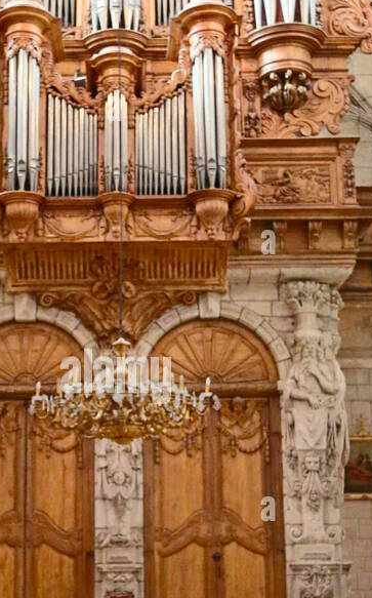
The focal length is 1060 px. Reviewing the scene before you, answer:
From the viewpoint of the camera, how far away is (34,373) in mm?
14624

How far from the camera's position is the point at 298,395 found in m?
14.3

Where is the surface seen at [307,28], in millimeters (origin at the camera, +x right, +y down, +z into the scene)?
(1674, -3721, 15471)

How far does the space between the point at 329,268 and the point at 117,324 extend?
118 inches

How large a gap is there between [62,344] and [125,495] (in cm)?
235

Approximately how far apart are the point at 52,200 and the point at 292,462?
4720mm

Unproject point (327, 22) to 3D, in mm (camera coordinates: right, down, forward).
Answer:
(2034, -3982, 16220)

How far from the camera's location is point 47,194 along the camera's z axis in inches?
565

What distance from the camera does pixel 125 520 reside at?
545 inches

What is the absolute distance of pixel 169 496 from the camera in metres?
14.4

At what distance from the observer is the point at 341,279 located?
14.9 m

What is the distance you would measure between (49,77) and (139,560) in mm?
6597

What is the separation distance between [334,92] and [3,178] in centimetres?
507

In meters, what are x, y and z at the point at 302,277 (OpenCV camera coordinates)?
(1.60, -0.28, 14.87)

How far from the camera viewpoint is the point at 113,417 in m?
11.0

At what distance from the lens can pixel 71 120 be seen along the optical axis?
14.6 metres

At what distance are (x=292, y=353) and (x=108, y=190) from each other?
10.9ft

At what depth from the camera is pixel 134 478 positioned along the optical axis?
1397 centimetres
